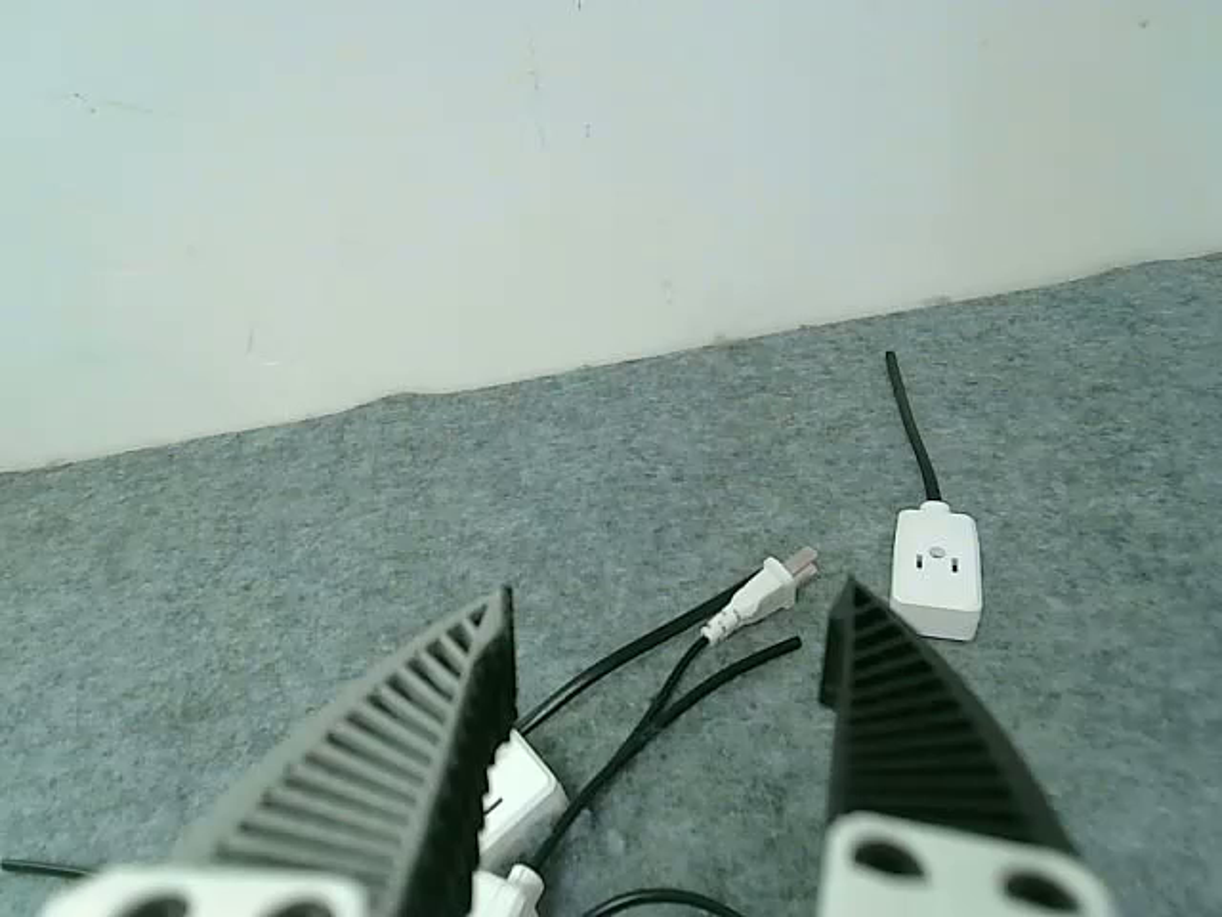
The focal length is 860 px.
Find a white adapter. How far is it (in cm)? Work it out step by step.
Position in the image: (936, 562)
Opposite edges: (892, 567), (979, 572)
Span in the image = √((979 - 892)² + (572 - 567)²) = 87 px
Actual span ≈ 3.0 cm
Depth = focal length · actual span / span in the image = 860 · 3.0 / 87 = 29.7 cm
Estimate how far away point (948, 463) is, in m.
0.38
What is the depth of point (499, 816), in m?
0.26
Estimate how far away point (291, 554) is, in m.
0.40
